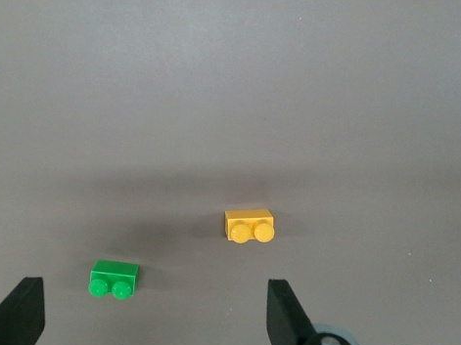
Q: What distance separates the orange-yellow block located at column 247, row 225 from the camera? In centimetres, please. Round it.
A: Around 51 cm.
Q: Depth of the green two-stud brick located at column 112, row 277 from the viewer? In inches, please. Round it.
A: 21 in from the camera.
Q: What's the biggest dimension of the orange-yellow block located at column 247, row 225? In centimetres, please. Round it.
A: I'd guess 6 cm.
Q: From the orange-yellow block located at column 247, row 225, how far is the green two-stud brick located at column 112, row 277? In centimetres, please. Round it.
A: 20 cm or so.
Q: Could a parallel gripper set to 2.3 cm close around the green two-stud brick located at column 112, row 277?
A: no
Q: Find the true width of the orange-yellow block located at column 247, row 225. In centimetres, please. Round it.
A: I'd put it at 4 cm.
